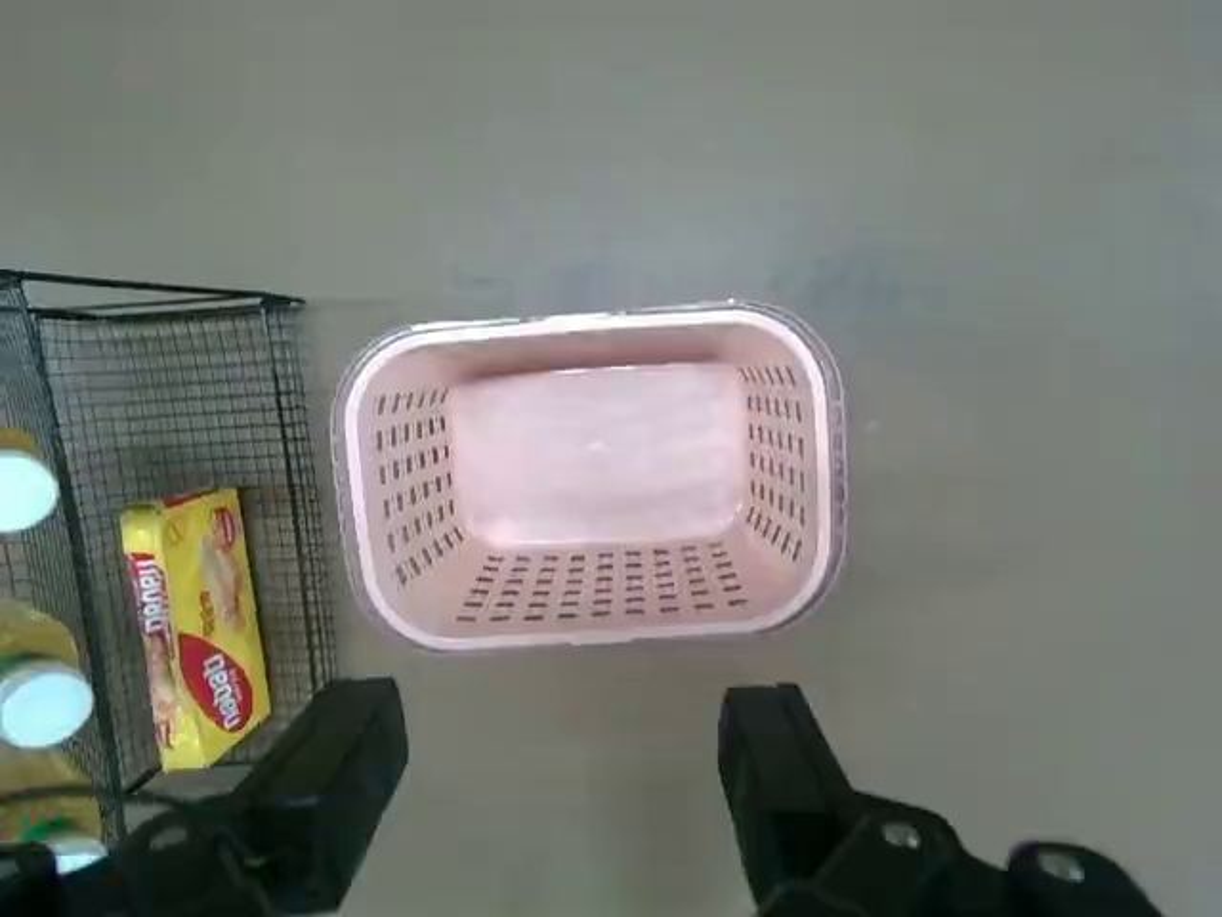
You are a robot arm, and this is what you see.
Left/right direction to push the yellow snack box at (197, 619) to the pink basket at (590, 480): right.
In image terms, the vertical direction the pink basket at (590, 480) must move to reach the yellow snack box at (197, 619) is down.
